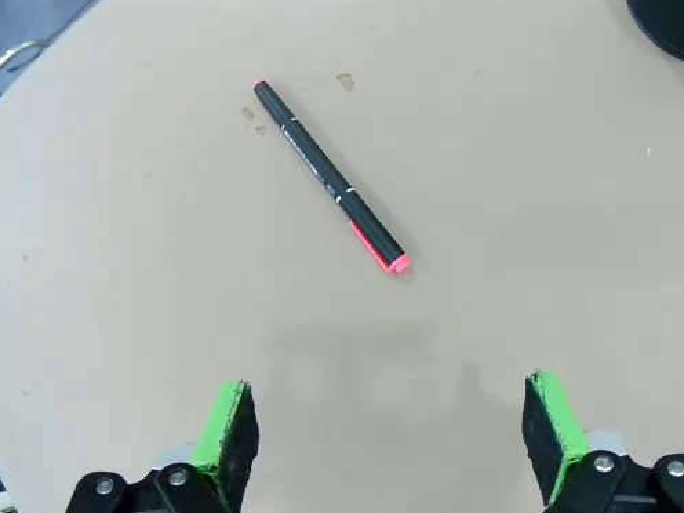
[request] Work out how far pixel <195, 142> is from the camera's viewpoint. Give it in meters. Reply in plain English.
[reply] Pixel <195, 142> appears at a camera distance of 0.281 m.
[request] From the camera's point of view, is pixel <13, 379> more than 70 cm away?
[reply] no
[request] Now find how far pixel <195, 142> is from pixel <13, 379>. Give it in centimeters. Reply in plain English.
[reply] Straight-line distance, pixel <13, 379> to pixel <195, 142>: 21.4 cm.
